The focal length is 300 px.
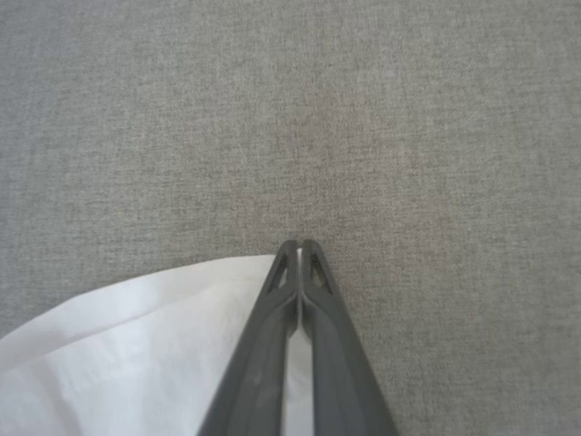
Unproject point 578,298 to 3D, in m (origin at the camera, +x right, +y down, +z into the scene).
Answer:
(0.091, 0.026, 0.086)

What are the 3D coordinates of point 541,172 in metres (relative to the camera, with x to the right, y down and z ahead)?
(0.083, -0.015, 0.092)

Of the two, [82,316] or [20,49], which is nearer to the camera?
[82,316]

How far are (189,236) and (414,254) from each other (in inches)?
2.96

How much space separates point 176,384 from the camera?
9.4 centimetres

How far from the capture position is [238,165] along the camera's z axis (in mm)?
105

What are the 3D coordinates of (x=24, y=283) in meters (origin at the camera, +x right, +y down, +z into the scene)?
(-0.097, 0.024, 0.111)

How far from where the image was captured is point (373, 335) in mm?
93

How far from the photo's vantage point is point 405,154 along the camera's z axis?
0.321 ft

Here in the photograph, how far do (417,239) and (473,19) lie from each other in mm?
84

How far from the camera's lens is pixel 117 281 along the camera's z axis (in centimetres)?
10.6

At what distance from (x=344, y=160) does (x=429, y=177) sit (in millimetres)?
29

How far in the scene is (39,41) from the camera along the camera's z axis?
4.98 inches

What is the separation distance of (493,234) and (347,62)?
7.7cm

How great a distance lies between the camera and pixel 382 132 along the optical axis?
0.100 m

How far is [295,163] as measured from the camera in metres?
0.102

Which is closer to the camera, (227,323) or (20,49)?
(227,323)

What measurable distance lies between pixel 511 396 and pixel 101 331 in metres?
0.132

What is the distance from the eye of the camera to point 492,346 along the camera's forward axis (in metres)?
0.089

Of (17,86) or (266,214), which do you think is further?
(17,86)

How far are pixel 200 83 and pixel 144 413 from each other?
113 millimetres
